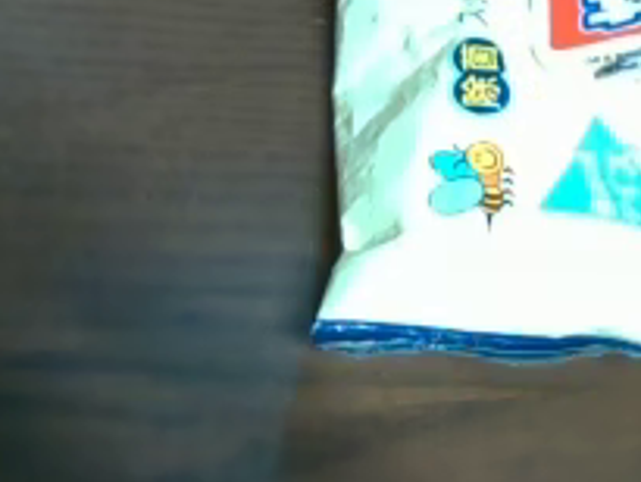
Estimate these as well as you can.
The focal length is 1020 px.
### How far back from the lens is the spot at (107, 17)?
8.8 in

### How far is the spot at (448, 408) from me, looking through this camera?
7.8 in

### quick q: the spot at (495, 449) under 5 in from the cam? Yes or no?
No

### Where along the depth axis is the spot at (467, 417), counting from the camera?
7.8 in

